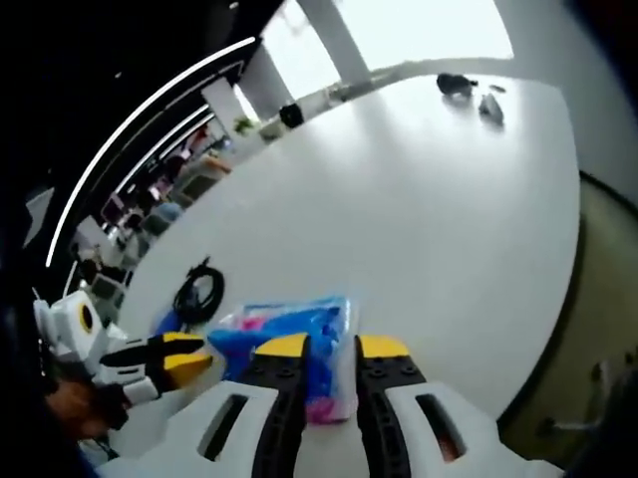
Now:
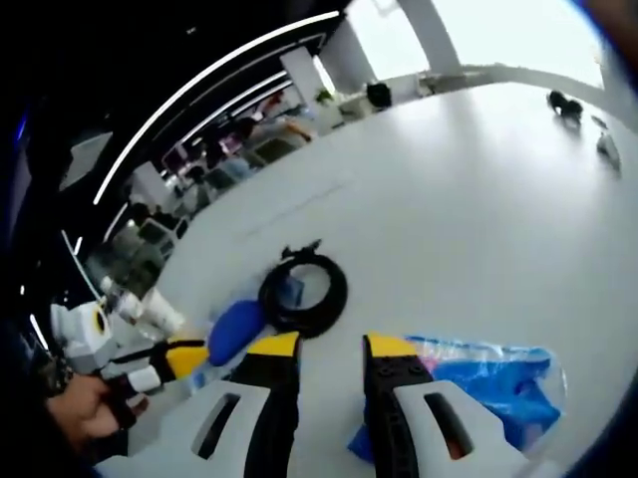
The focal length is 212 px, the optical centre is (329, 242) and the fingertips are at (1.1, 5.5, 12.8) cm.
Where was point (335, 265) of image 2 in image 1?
[221, 273]
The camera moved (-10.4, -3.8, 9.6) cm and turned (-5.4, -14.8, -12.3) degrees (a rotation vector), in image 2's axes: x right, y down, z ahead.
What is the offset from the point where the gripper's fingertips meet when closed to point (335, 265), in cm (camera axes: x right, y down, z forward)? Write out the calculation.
Same point in image 1: (221, 273)
Lens distortion: too large to triangulate
Depth by eye ≈ 23.7 cm
Right of the camera = (x - centre x) · depth / focal length = (335 - 329) · 23.7 / 212 = 0.7 cm
Down from the camera = (y - centre y) · depth / focal length = (265 - 242) · 23.7 / 212 = 2.6 cm
From the fingertips = (right, down, depth) - fingertips = (0.7, 2.6, 23.7) - (1.1, 5.5, 12.8) = (-0.4, -2.9, 10.9) cm
Between the fingers? no
